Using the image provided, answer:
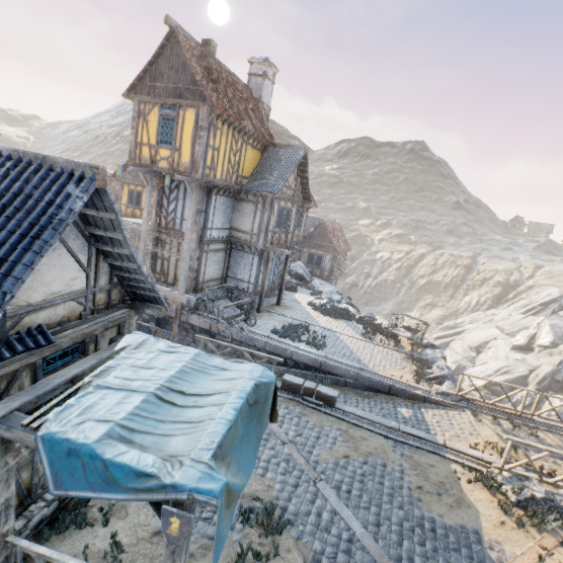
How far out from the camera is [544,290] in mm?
51434

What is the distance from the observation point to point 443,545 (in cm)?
700

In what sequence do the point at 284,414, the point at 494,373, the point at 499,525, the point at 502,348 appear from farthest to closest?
the point at 502,348
the point at 494,373
the point at 284,414
the point at 499,525

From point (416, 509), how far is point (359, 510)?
1.52 meters

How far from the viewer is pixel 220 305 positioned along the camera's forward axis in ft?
52.4

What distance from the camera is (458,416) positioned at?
488 inches

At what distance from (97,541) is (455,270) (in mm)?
66011

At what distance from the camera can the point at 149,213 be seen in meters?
17.2

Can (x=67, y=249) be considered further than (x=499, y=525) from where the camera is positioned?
No

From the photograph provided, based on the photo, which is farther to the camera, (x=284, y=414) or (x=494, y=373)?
(x=494, y=373)

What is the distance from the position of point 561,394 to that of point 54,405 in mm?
35644

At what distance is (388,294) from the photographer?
187ft

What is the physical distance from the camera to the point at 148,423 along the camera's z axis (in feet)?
15.6

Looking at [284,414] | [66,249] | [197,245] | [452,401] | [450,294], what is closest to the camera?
[66,249]

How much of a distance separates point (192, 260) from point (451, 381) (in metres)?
14.0

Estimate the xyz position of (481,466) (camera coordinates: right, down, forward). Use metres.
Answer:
(6.15, 5.67, 9.70)

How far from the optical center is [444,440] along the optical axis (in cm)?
1041

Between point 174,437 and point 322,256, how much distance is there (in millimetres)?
30177

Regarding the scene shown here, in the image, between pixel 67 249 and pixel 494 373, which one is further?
pixel 494 373

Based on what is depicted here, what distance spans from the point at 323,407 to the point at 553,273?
6808 centimetres

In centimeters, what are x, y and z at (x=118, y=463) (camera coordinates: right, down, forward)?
(-196, 220, 399)

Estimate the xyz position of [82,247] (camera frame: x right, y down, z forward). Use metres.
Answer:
(-3.67, -0.63, 6.15)

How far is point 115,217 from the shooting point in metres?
5.65
